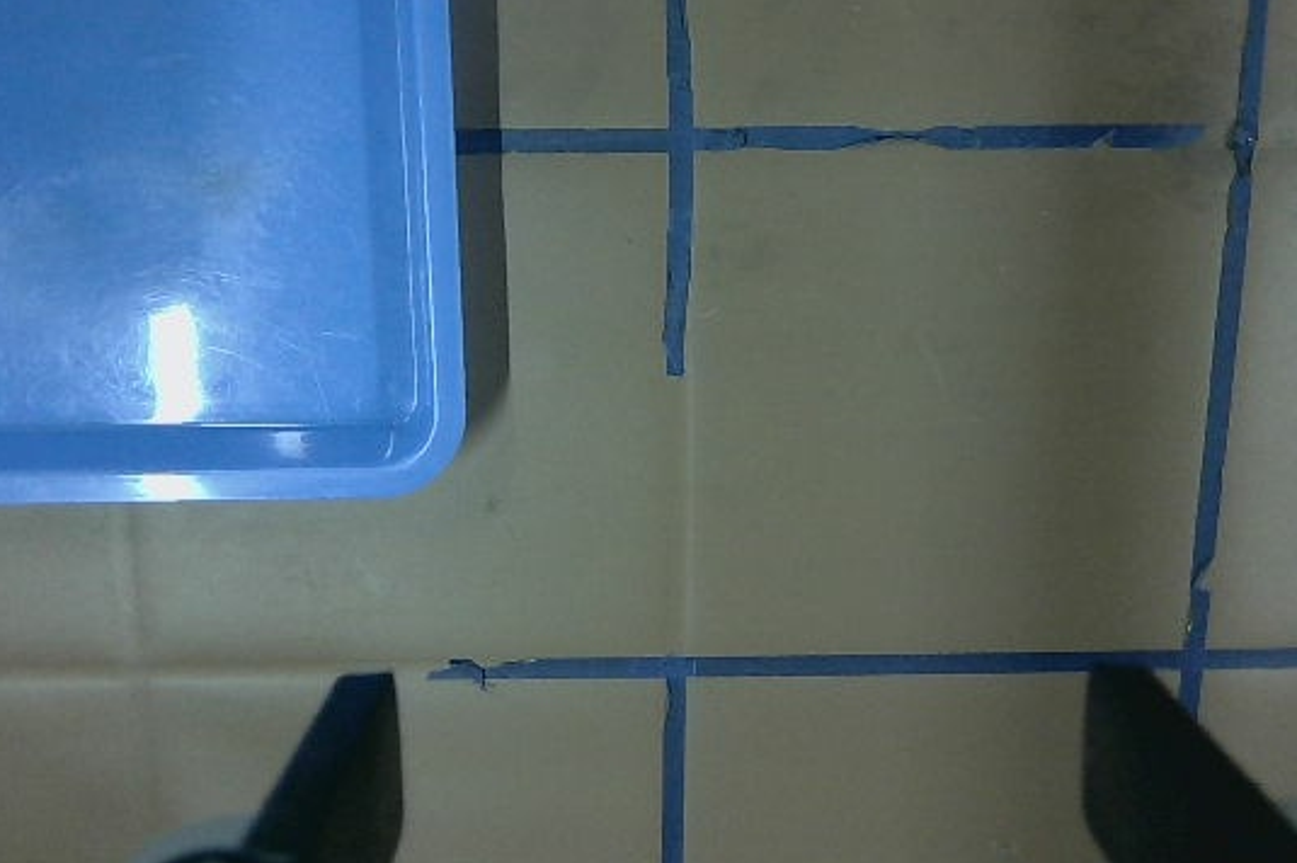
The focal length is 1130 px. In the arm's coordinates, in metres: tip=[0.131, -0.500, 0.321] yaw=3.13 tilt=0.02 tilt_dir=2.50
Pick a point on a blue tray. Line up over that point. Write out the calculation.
Blue tray: at (166, 202)
Spot straight below the gripper: (669, 328)
Error right in the image ≈ -0.209 m
Error up in the image ≈ 0.060 m
Image right, in the arm's axes = (cos(yaw), sin(yaw)) = (cos(3.13), sin(3.13)) = (-1.000, 0.012)
Image up, in the arm's axes = (-sin(yaw), cos(yaw)) = (-0.012, -1.000)
Move = error right × image right + error up × image up = -0.209 × (-1.000, 0.012) + 0.060 × (-0.012, -1.000) = (0.208, -0.063) m
Target = tip + move = (0.131, -0.500) + (0.208, -0.063) = (0.339, -0.563) m
Distance to move = √(0.208² + (-0.063)²) = 0.217 m
Already lined up (within 0.02 m)? 0.217 ≥ 0.02, so no
